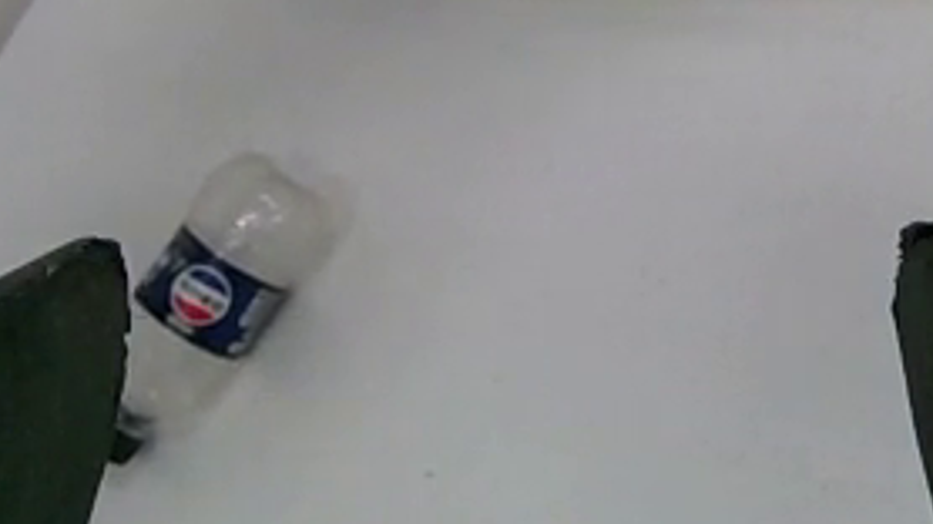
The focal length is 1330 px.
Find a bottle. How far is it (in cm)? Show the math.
Location: (256, 236)
Endpoints: (148, 272), (251, 352)
Size in pixels = √((251 − 148)² + (352 − 272)²) = 130 px
True size ≈ 6.0 cm
Depth = focal length × true size ÷ size in pixels = 1330 × 6.0 ÷ 130 = 61.4 cm
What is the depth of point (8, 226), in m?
0.77
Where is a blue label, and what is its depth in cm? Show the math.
Location: (209, 303)
Endpoints: (155, 266), (260, 332)
Size in pixels = √((260 − 155)² + (332 − 266)²) = 124 px
True size ≈ 5.7 cm
Depth = focal length × true size ÷ size in pixels = 1330 × 5.7 ÷ 124 = 61.1 cm
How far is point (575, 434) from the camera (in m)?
0.53
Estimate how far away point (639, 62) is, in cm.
62.2
